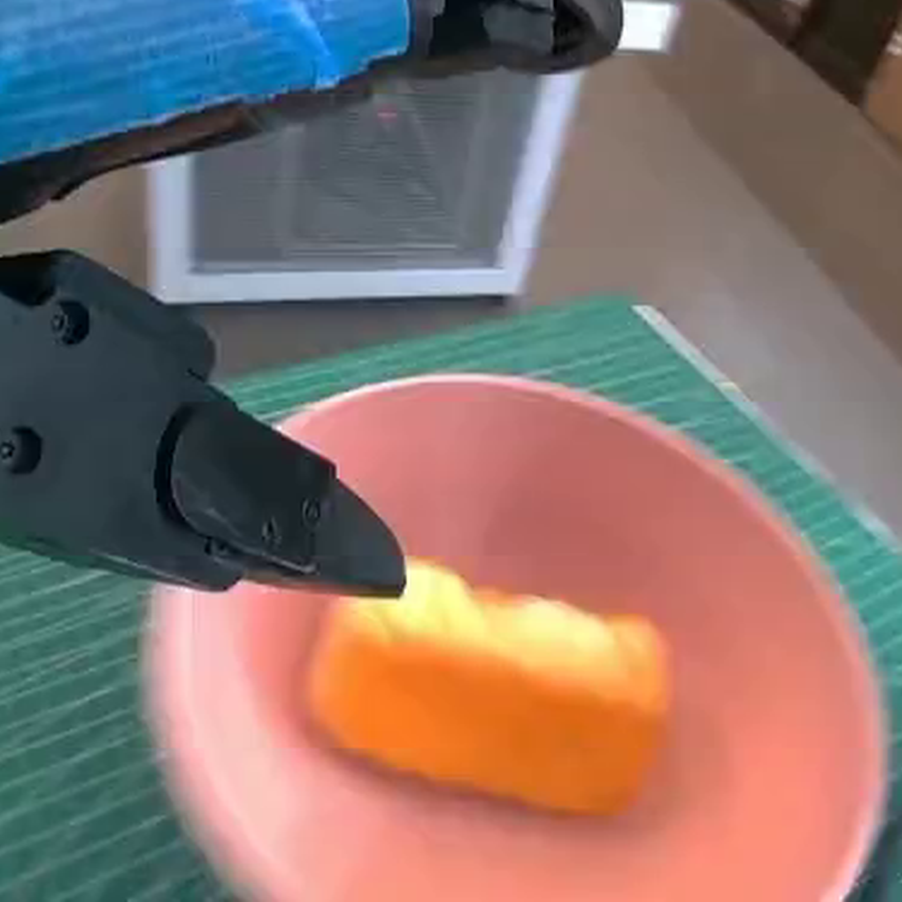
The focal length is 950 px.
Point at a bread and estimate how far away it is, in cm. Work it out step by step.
Location: (496, 686)
Edges: (315, 642), (667, 733)
Apparent size = sqrt((667 - 315)^2 + (733 - 642)^2) = 364 px
Physical size ≈ 10.5 cm
Depth = focal length * physical size / apparent size = 950 * 10.5 / 364 = 27.4 cm
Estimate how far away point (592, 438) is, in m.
0.333
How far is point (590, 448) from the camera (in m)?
0.334
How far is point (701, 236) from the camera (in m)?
2.013
